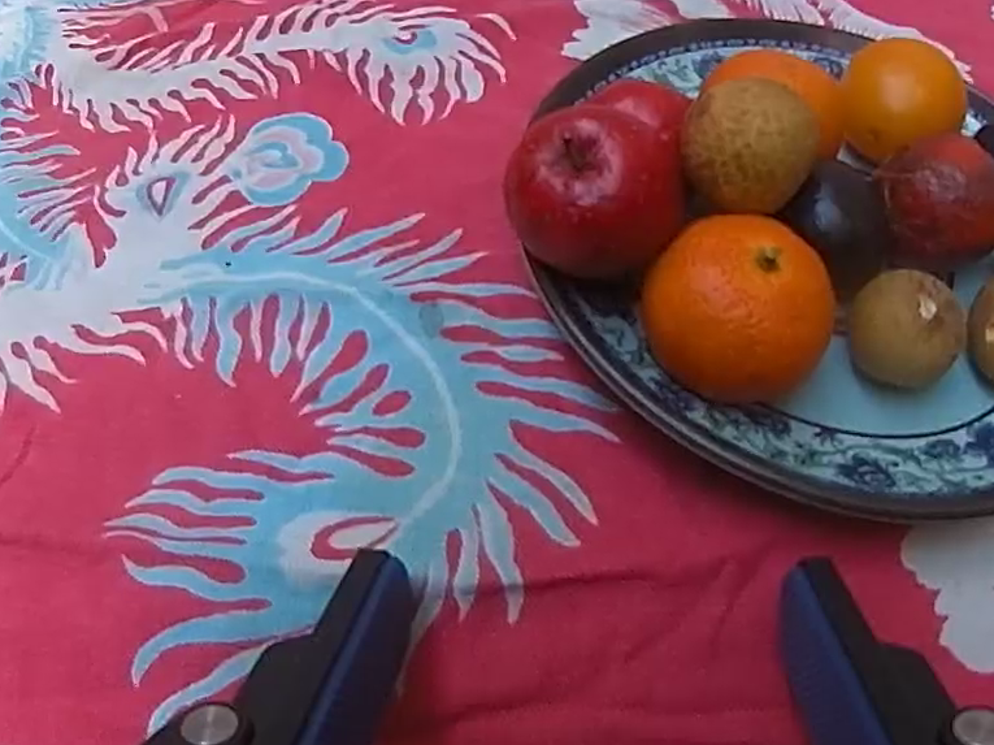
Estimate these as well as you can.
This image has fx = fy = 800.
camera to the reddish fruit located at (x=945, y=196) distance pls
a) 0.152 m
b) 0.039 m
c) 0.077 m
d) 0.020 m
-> a
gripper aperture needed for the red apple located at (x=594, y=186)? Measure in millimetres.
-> 31 mm.
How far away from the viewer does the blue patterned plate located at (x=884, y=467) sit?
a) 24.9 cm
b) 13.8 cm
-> b
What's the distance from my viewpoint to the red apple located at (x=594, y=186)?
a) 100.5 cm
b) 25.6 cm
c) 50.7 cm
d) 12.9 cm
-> d
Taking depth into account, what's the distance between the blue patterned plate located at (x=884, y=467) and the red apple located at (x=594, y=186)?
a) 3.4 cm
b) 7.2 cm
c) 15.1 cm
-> b
